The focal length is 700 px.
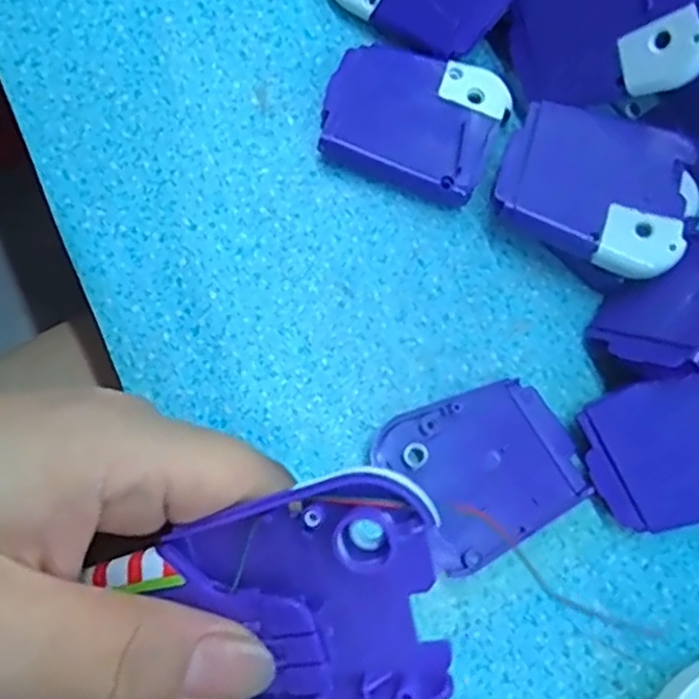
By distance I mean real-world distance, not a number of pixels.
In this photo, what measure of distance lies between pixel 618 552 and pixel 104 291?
19.2 cm

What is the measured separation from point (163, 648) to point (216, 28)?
21.4 cm

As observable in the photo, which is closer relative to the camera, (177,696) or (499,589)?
(177,696)

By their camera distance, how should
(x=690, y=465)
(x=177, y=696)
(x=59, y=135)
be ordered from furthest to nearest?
1. (x=59, y=135)
2. (x=690, y=465)
3. (x=177, y=696)

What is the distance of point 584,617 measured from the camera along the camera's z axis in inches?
8.93

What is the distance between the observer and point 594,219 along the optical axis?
0.749 ft

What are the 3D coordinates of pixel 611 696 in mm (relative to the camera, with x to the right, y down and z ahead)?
(83, 110, 222)

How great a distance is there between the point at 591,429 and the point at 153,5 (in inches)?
8.51

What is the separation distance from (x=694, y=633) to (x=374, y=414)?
126 mm

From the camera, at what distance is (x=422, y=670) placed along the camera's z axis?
149 millimetres

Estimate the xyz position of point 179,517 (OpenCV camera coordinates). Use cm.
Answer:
(-3.5, 3.5, 14.6)

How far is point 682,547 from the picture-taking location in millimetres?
234

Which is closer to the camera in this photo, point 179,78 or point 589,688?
point 589,688

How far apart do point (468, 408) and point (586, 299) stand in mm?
60

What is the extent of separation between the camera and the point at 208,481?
0.144m

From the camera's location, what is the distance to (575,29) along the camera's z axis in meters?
0.233

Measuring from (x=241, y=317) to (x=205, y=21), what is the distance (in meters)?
0.113

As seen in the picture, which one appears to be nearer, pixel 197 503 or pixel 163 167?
pixel 197 503

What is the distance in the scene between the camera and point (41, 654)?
0.127 m

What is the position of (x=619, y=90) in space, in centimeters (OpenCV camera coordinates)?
(8.8, -8.5, 22.9)

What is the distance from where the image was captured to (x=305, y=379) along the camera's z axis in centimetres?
23.5

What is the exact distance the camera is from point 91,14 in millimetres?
256

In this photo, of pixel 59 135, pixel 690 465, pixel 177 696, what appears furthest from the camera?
pixel 59 135
